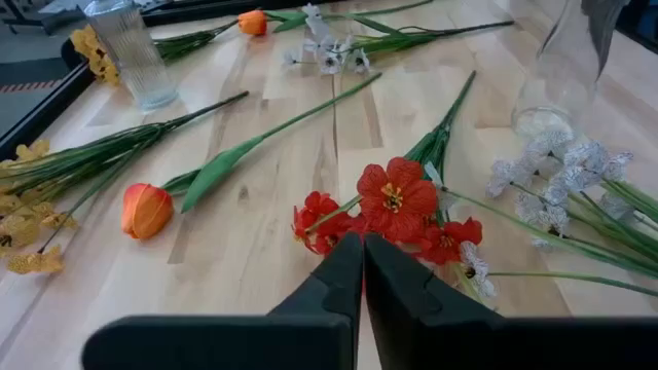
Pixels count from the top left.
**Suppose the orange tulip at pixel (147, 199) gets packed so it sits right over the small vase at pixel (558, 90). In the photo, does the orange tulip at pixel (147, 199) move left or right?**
Right

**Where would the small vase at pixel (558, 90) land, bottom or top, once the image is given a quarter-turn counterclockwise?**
Top

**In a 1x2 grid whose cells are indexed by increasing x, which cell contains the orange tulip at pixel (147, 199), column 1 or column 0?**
Column 0

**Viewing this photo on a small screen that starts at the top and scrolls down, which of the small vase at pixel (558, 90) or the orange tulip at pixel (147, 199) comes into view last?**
The orange tulip

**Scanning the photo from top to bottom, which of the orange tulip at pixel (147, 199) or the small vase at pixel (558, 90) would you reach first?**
The small vase

